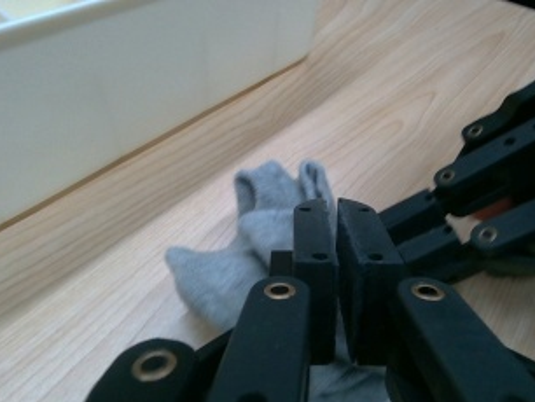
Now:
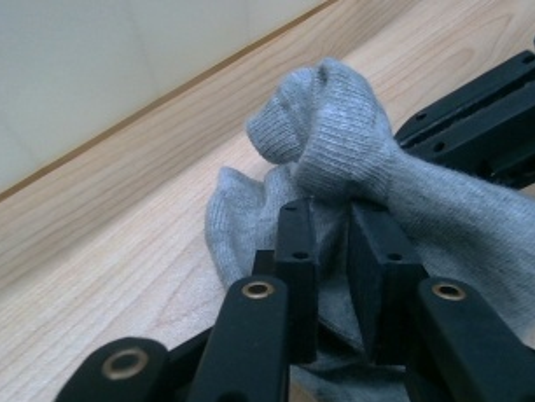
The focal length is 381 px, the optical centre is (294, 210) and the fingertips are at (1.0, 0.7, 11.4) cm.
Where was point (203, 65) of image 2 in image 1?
[164, 128]
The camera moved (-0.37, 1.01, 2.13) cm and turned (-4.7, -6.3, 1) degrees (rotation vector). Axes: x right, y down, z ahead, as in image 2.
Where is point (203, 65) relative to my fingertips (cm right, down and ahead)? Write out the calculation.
In image 1: (164, 128)
Lens distortion: small
Without the rotation = (164, 128) rotated by (4.7, 6.3, -1) degrees = (205, 100)
Shift in y = 100 - 65 = 35 px
Pixels from centre = 100 - 210 = -110 px
Depth = (focal length * move down - pixels from centre * move ahead) / shift = (381 * 1.01 - (-110) * 2.13) / 35 = (384.81 - (-234.3)) / 35 = 619.11 / 35 = 17.7 cm
Right of the camera = (x - centre x) * depth / focal length = (203 - 294) * 17.7 / 381 = -4.2 cm
Down from the camera = (y - centre y) * depth / focal length = (65 - 210) * 17.7 / 381 = -6.7 cm
Offset = (right, down, depth) - fingertips = (-4.2, -6.7, 17.7) - (1.0, 0.7, 11.4) = (-5.2, -7.4, 6.3) cm
Between the fingers? no
